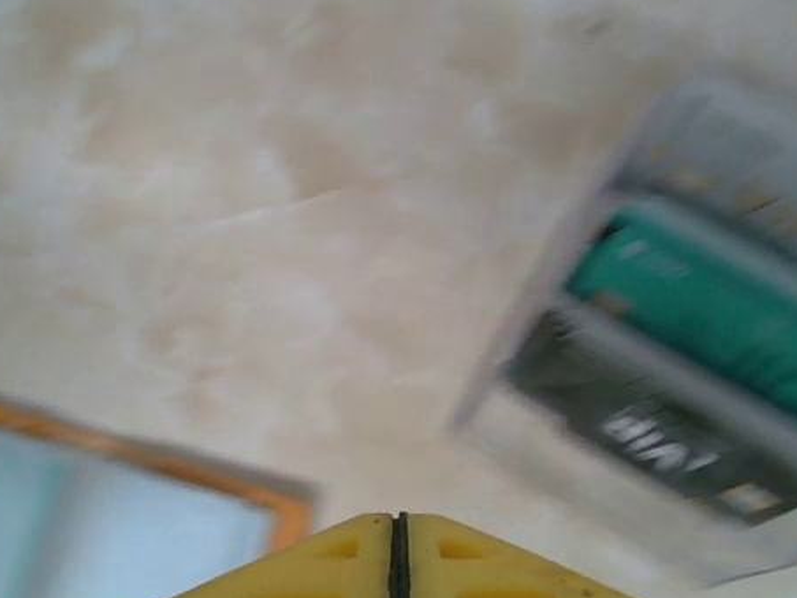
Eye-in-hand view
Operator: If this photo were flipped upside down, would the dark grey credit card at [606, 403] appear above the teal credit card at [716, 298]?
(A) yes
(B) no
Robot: (A)
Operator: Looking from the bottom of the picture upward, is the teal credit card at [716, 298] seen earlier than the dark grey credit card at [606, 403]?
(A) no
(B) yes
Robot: (A)
